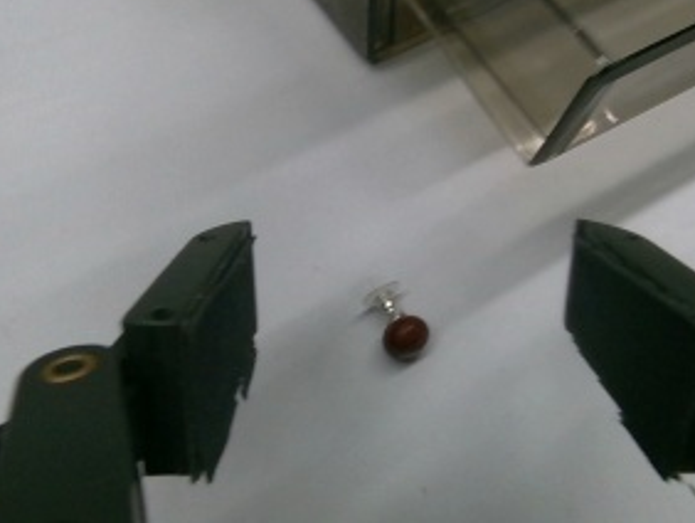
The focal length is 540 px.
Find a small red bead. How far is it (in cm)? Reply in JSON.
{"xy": [405, 334], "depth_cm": 12.7}
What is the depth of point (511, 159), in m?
0.158
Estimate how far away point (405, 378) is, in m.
0.129
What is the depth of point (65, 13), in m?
0.183
